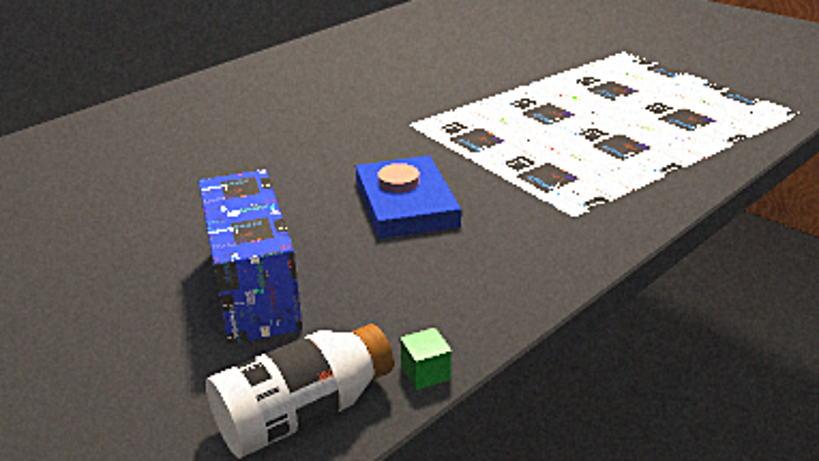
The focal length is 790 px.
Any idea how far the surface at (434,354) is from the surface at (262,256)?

12 centimeters

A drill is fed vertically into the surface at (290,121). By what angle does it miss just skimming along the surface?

90 degrees

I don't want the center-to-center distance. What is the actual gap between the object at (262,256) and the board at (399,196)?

8 centimeters

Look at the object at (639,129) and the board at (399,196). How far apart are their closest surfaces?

4 centimeters

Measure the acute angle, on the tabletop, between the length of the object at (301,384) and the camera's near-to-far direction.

56 degrees

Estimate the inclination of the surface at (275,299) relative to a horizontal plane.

90 degrees

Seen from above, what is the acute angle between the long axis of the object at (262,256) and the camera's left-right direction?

73 degrees

